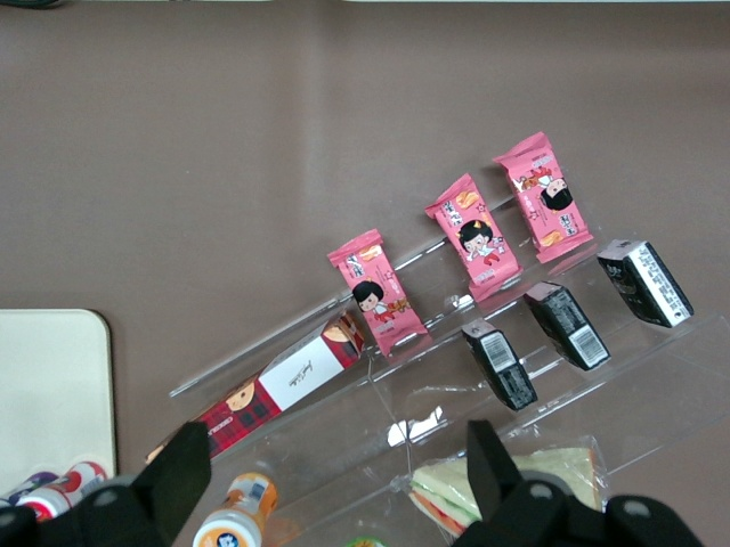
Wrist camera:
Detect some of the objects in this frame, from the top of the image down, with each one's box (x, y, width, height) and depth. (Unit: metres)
pink snack packet: [494, 132, 99, 131]; 0.436 m
pink snack packet: [425, 173, 97, 128]; 0.439 m
clear plastic display rack: [171, 198, 559, 349]; 0.523 m
pink snack packet: [327, 229, 100, 127]; 0.449 m
small black box: [598, 239, 96, 89]; 0.361 m
small black box: [524, 281, 86, 89]; 0.367 m
white tray: [0, 310, 116, 183]; 0.546 m
red plaid box: [193, 312, 171, 147]; 0.410 m
small black box: [462, 319, 75, 91]; 0.373 m
wrapped sandwich: [409, 448, 193, 88]; 0.338 m
white orange bottle: [18, 462, 89, 60]; 0.475 m
white orange bottle: [193, 473, 85, 74]; 0.411 m

